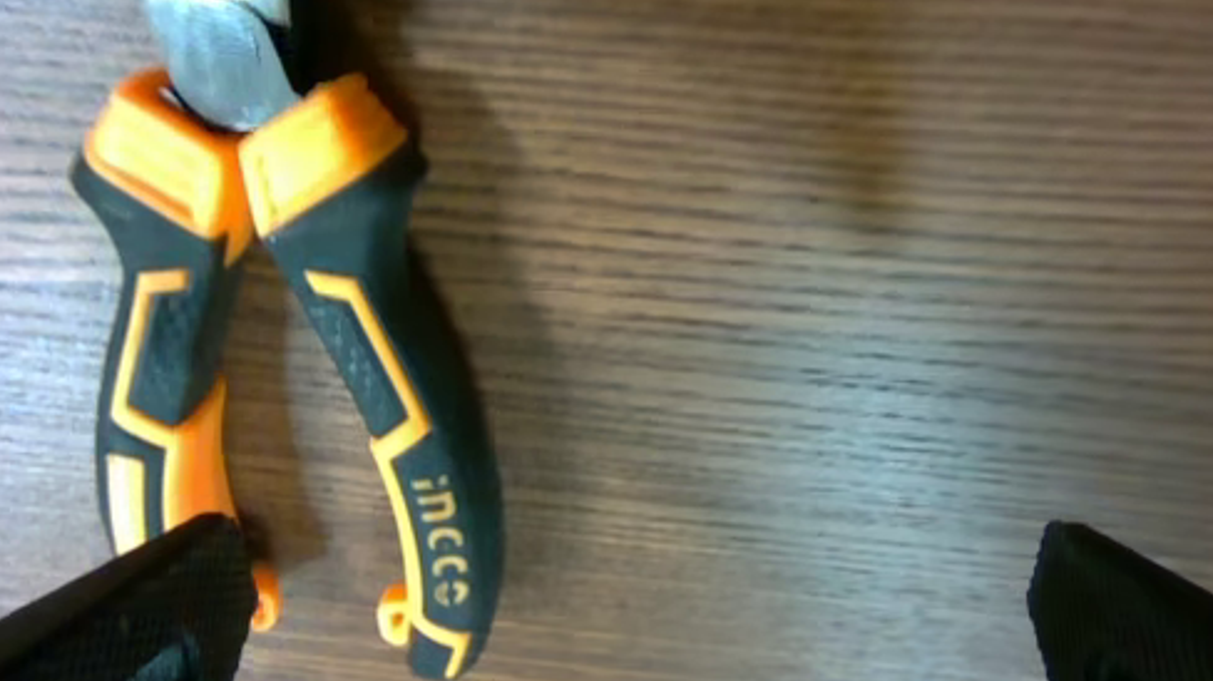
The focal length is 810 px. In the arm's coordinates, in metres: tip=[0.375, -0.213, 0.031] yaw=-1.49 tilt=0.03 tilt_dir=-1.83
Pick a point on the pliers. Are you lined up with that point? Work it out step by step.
Pliers: pixel (239, 152)
Spot straight below the gripper: (636, 365)
Gap right in the picture ≈ -0.050 m
Gap up in the picture ≈ 0.041 m
Picture right, in the arm's axes = (cos(yaw), sin(yaw)) = (cos(-1.49), sin(-1.49)) = (0.081, -0.997)
Picture up, in the arm's axes = (-sin(yaw), cos(yaw)) = (0.997, 0.081)
Move = gap right × picture right + gap up × picture up = -0.050 × (0.081, -0.997) + 0.041 × (0.997, 0.081) = (0.037, 0.053) m
Goal = tip + move = (0.375, -0.213) + (0.037, 0.053) = (0.412, -0.160) m
Distance to move = √(0.037² + 0.053²) = 0.065 m
Lined up (within 0.02 m)? 0.065 ≥ 0.02, so no
